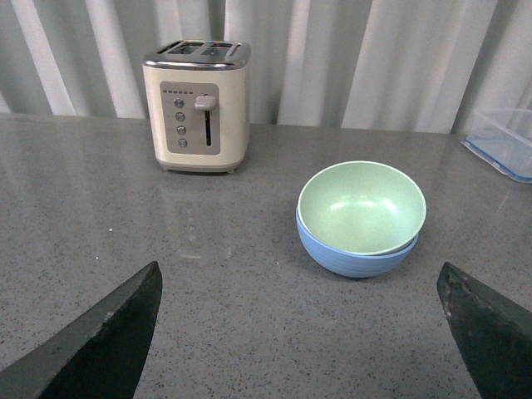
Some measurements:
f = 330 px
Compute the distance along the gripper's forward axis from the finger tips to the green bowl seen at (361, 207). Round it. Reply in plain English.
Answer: 0.28 m along the approach axis.
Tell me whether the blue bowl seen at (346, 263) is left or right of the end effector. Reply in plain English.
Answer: That's right.
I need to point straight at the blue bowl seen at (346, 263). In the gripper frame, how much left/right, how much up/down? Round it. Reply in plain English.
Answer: It's 0.07 m right and 0.15 m down in the gripper's frame.
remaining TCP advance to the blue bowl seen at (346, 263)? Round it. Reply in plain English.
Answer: Approx. 0.18 m.
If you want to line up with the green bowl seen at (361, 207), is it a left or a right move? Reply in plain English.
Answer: Right, no doubt.
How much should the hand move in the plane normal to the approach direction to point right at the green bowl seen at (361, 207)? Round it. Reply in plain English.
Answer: Go 0.11 m right and 0.14 m down.
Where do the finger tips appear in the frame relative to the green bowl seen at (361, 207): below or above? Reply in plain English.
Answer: The finger tips appear below the green bowl seen at (361, 207) in the frame.
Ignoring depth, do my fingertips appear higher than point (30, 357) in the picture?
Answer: Yes.
